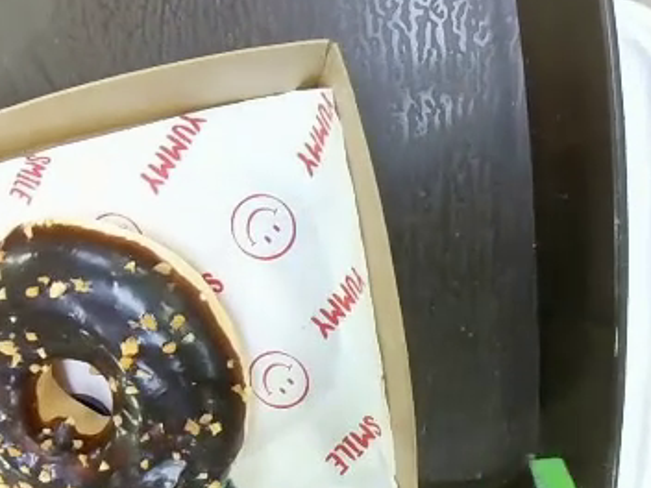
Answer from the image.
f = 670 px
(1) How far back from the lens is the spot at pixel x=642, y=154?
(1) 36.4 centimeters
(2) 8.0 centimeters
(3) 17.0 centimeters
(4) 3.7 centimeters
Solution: (1) 36.4 centimeters
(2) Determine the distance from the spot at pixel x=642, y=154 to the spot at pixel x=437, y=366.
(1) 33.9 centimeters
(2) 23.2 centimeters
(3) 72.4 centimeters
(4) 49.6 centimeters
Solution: (2) 23.2 centimeters
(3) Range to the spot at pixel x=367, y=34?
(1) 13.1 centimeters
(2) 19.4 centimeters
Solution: (2) 19.4 centimeters
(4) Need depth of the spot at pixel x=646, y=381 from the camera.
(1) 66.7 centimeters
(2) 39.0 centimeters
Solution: (2) 39.0 centimeters
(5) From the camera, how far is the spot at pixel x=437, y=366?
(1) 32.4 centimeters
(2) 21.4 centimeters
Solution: (2) 21.4 centimeters
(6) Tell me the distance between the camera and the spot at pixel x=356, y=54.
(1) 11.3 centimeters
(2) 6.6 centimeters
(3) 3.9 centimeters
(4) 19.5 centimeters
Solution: (4) 19.5 centimeters
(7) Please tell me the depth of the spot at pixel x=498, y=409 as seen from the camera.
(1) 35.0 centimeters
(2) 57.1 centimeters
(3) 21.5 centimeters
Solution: (3) 21.5 centimeters
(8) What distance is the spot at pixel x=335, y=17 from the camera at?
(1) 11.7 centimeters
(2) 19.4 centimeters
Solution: (2) 19.4 centimeters
